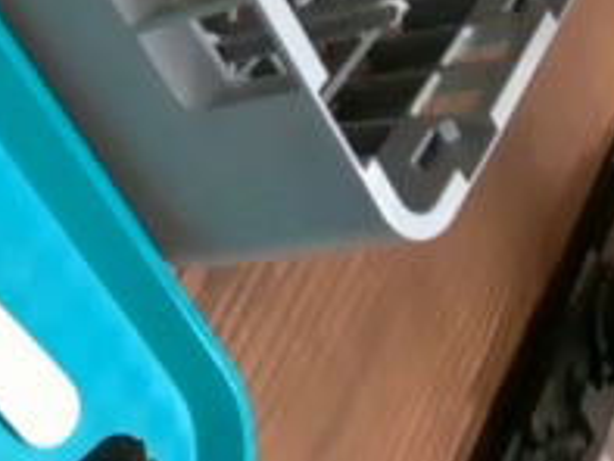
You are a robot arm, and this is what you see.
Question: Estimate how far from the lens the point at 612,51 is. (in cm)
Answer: 66.3 cm

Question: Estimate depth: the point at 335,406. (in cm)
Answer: 44.0 cm

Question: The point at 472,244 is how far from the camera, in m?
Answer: 0.524 m

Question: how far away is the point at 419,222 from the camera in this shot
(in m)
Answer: 0.313 m

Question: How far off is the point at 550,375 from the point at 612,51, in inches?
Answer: 9.9 in

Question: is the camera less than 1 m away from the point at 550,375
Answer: yes

